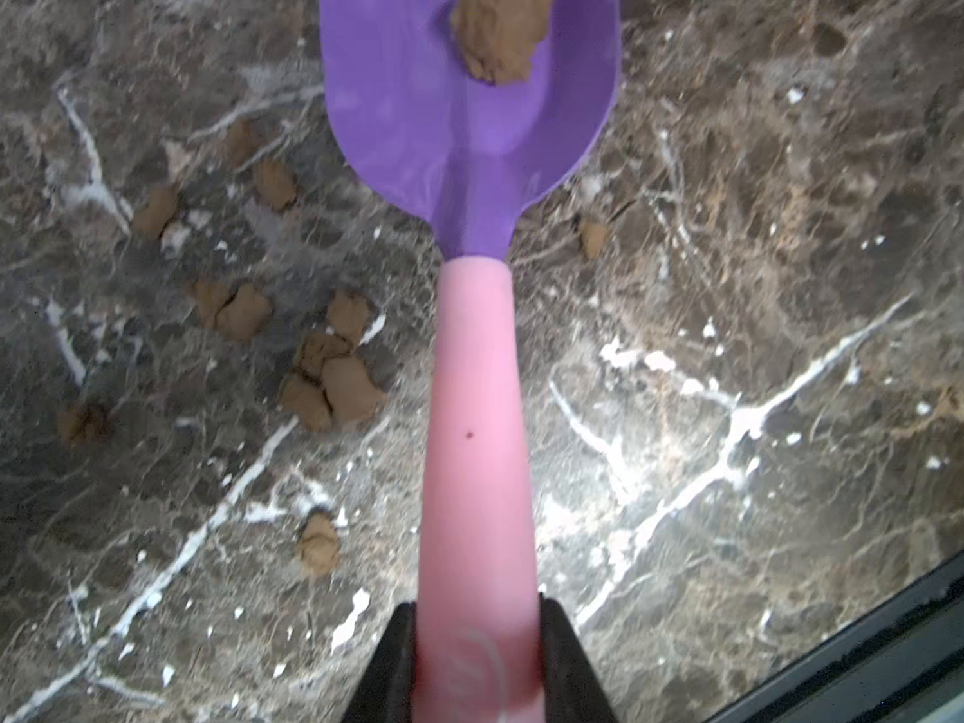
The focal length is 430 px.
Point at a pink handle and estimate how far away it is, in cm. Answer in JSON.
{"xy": [477, 700], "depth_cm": 7.0}
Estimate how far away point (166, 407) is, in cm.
21.0
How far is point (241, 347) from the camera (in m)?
0.210
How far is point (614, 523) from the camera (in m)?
0.216
